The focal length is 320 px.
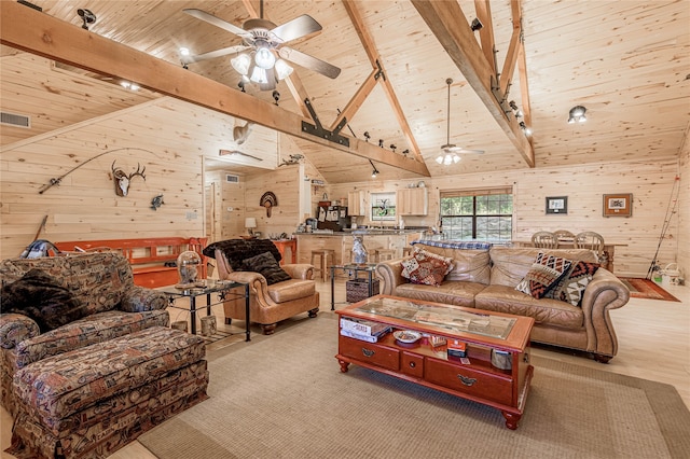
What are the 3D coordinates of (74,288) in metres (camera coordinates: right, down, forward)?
(-2.09, 0.45, 2.49)

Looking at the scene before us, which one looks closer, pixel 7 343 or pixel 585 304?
pixel 7 343

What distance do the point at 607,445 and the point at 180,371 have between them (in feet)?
8.22

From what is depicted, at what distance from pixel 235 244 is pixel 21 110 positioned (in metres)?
3.26

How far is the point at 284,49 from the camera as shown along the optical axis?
2895 millimetres

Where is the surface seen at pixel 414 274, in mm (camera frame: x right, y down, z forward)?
(804, 517, 3725)

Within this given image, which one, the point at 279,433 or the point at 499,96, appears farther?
the point at 499,96

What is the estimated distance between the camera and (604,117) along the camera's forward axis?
5551 mm

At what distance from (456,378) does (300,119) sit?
12.6 feet

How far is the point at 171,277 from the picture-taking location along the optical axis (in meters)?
5.52

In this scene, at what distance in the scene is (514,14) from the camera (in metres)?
4.05

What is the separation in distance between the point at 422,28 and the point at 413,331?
4460 millimetres

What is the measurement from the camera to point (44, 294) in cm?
219

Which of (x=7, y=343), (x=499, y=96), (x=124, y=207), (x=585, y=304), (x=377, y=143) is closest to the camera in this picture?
(x=7, y=343)

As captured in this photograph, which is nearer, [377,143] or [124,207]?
[124,207]

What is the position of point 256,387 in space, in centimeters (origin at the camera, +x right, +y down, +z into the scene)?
(-65, 115, 235)

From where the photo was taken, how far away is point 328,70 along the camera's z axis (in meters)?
3.15

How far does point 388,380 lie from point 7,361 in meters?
2.47

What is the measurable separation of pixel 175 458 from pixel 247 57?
10.2 feet

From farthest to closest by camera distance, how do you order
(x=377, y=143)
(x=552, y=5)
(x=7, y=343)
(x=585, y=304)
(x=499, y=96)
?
1. (x=377, y=143)
2. (x=552, y=5)
3. (x=499, y=96)
4. (x=585, y=304)
5. (x=7, y=343)

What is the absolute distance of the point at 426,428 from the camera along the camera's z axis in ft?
6.22

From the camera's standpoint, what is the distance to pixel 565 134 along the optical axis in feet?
19.9

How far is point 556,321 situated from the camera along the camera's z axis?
2.83m
